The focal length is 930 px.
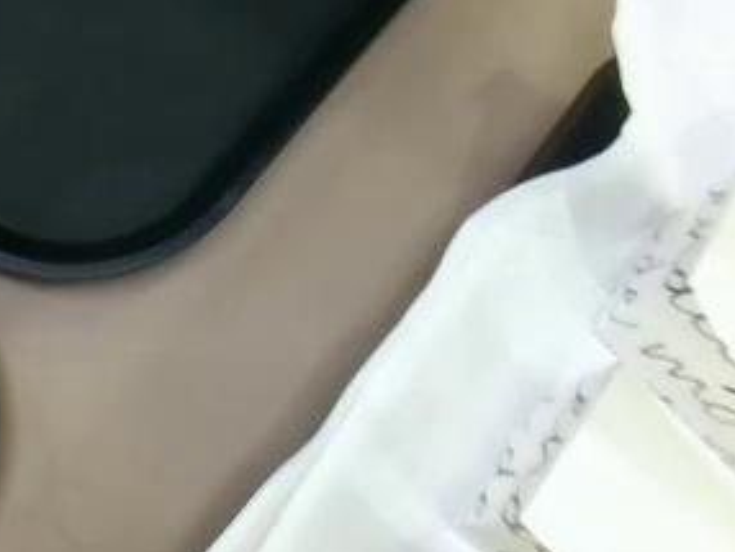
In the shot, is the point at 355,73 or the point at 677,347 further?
the point at 355,73

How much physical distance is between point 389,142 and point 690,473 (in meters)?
0.13

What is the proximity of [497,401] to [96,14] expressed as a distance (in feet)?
0.56

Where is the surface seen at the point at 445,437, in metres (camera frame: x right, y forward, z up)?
(0.020, 0.236, -0.041)

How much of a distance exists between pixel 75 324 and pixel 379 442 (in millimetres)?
94

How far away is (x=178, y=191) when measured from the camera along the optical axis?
0.881 ft

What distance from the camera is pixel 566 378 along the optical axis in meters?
0.25

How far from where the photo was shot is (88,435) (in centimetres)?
24.9

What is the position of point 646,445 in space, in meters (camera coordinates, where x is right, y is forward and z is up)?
(0.072, 0.230, -0.042)

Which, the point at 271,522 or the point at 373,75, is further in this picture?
the point at 373,75

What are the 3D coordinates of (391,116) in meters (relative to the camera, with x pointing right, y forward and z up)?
(0.008, 0.292, 0.050)

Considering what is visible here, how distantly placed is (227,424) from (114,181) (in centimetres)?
7.9

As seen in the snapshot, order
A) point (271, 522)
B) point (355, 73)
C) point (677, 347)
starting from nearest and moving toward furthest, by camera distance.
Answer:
point (271, 522), point (677, 347), point (355, 73)

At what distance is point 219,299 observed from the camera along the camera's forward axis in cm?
26.6

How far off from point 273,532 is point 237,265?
0.09 meters

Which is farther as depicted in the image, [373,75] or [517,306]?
[373,75]

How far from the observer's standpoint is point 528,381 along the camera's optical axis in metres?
0.25

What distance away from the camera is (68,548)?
0.24 meters

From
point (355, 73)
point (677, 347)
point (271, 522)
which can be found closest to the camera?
point (271, 522)

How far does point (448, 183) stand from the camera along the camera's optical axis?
0.953ft

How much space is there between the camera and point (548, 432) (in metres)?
0.24

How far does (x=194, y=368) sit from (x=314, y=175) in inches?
2.72

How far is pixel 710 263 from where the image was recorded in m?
0.24
